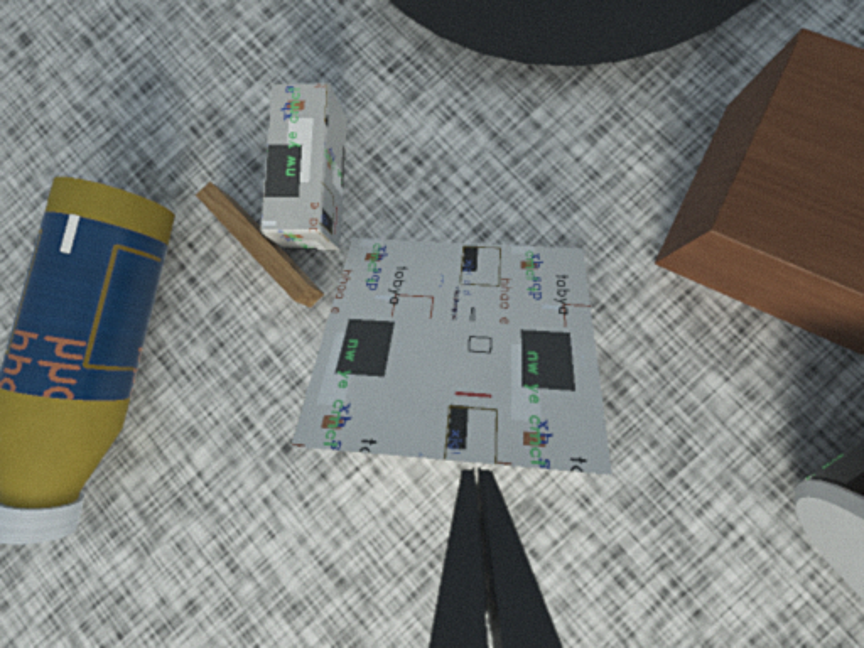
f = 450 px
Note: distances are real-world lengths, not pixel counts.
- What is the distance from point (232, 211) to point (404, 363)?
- 10.5 cm.
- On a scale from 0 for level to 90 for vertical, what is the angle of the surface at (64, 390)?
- 40°.
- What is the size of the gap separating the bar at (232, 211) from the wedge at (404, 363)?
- 1.1 cm.
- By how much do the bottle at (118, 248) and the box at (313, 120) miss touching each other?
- 4.8 cm.
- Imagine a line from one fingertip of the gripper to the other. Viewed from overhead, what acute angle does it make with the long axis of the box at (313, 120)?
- 88°.
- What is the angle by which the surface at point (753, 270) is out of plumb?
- 0°.
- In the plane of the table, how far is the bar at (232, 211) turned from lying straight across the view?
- 46°.
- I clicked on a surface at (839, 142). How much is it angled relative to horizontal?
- 0°.
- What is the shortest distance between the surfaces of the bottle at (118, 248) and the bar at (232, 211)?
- 1.4 cm.
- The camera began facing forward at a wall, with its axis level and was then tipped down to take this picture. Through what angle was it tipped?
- 82°.
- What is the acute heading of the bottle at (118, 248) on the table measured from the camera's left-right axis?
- 79°.
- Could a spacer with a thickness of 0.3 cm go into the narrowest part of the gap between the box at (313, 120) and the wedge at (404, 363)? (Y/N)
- Y.
